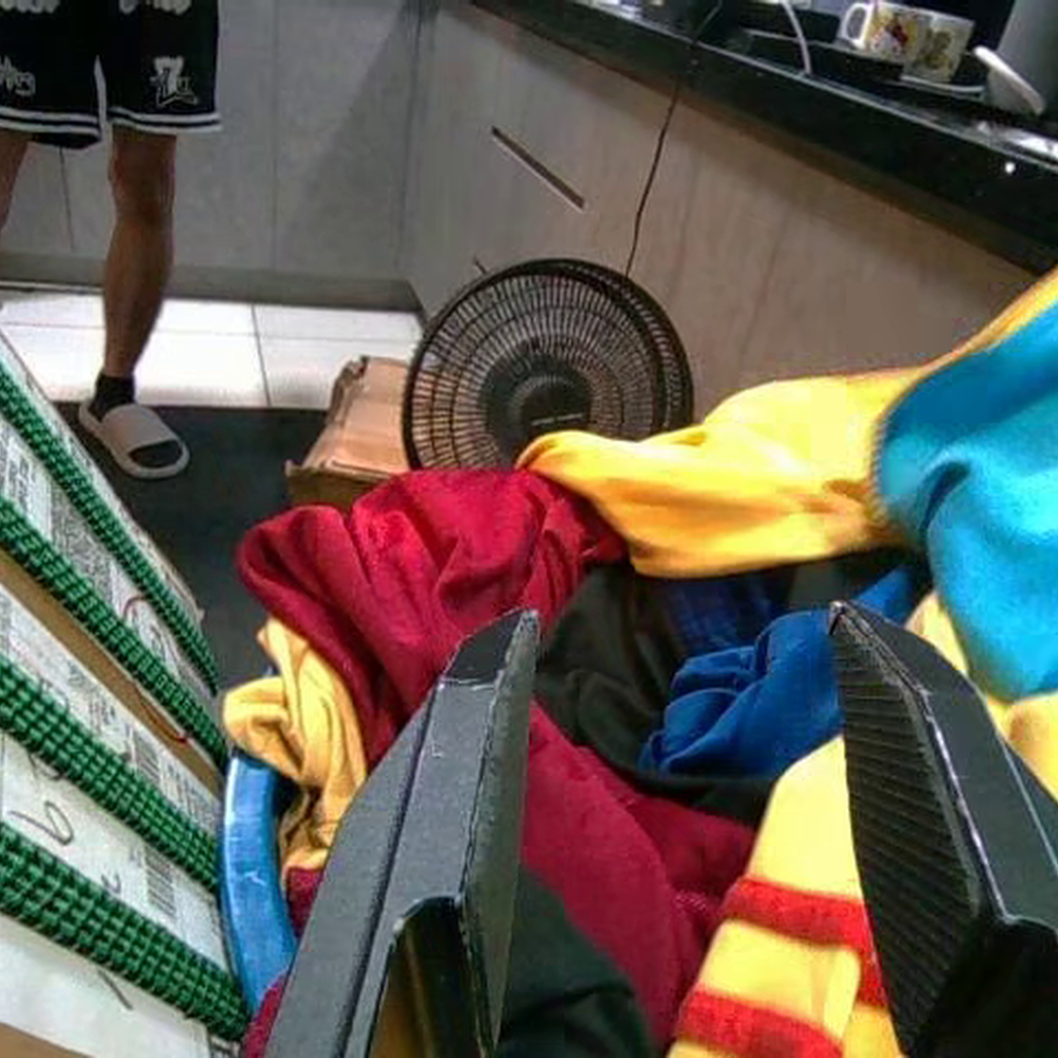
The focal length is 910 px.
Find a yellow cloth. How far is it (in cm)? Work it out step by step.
Position in the image: (292, 717)
Edge pixels: (259, 758), (355, 720)
Apparent span = √((355 - 259)² + (758 - 720)²) = 103 px
True span ≈ 2.9 cm
Distance from the camera = focal length · true span / apparent span = 910 · 2.9 / 103 = 25.6 cm
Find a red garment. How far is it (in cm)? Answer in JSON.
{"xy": [439, 552], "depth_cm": 33.1}
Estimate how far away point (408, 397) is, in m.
0.893
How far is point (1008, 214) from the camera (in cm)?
60.2
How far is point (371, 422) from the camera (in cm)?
127.0
